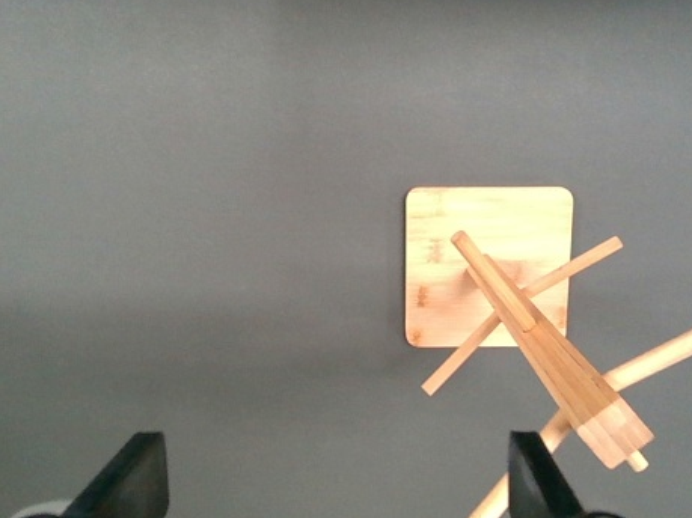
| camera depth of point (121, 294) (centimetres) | 60.5 |
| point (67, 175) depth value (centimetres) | 58.5 |
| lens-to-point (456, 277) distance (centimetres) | 57.5 |
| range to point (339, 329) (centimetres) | 60.0 |
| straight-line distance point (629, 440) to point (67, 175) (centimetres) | 54.7 |
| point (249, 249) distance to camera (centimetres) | 58.9 |
